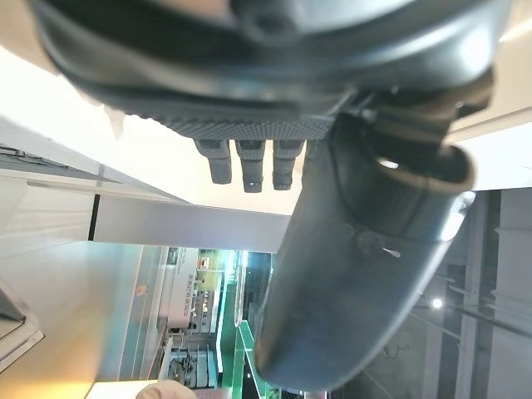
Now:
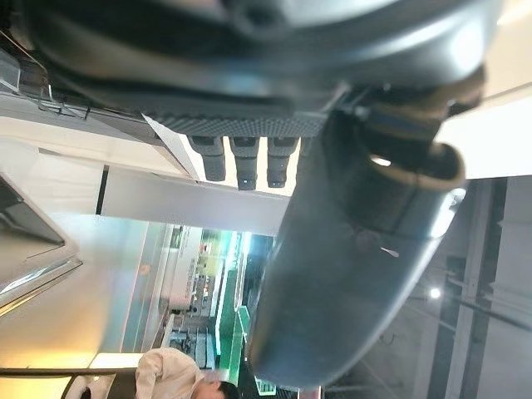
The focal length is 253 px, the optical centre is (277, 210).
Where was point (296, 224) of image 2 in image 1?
on the gripper
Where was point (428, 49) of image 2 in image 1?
on the gripper
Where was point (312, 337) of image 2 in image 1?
on the gripper
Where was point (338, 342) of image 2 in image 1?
on the gripper
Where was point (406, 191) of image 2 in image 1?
on the gripper
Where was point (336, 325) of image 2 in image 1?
on the gripper
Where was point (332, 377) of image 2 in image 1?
on the gripper
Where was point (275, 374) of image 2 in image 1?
on the gripper
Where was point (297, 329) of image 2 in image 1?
on the gripper
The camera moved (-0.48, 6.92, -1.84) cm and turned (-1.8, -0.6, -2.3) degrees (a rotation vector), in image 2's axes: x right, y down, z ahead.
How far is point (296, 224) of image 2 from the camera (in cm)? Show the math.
Match in image 1: it moves with the camera, so can't triangulate
Depth ≈ 6.4 cm
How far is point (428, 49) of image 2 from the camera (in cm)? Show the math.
Match in image 1: it moves with the camera, so can't triangulate
Depth ≈ 4.5 cm
